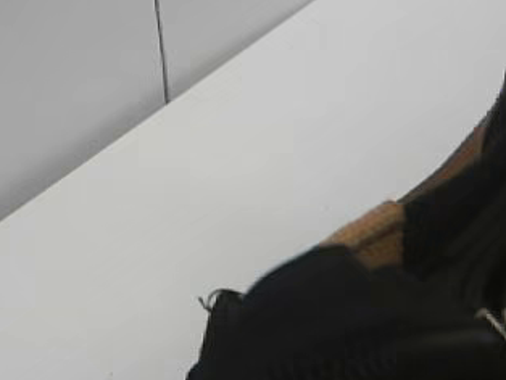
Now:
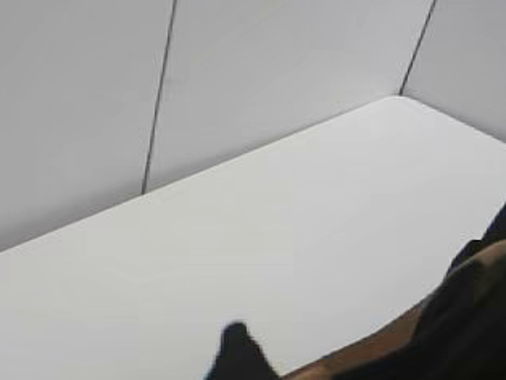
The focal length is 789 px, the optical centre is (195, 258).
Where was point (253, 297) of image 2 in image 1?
[302, 179]
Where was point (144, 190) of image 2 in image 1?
[167, 99]
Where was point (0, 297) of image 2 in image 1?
[46, 239]
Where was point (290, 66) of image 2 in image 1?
out of view
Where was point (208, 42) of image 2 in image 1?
out of view
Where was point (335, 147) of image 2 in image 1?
[355, 6]
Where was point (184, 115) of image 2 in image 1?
[187, 10]
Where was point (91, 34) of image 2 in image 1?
out of view
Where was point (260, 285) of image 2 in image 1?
[306, 166]
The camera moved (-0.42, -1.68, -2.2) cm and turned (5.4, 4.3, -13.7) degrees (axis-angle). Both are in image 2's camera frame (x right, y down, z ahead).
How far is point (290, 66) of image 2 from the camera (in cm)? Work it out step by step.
Match in image 1: out of view, so can't triangulate
Estimated depth ≈ 69.4 cm
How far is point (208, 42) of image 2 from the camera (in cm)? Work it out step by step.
Match in image 1: out of view, so can't triangulate
Estimated depth ≈ 59.5 cm
